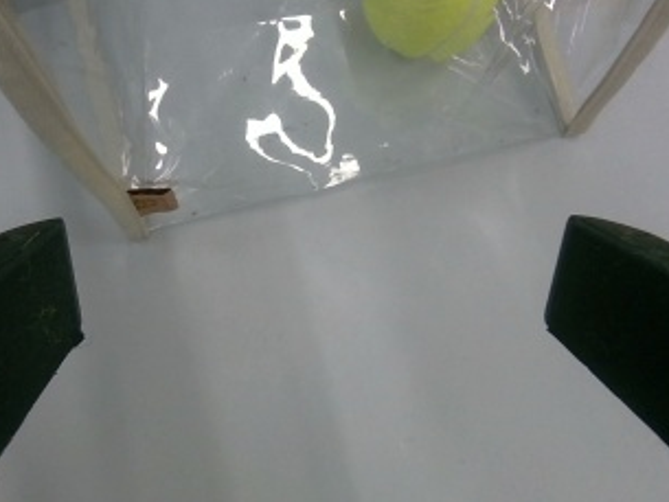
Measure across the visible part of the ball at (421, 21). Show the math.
Real span ≈ 6.7 cm
Opposite edges: (367, 21), (492, 21)
Span in pixels = 492 − 367 = 125 px
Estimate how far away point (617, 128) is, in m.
0.259
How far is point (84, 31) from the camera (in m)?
0.261
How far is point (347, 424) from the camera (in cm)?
23.4
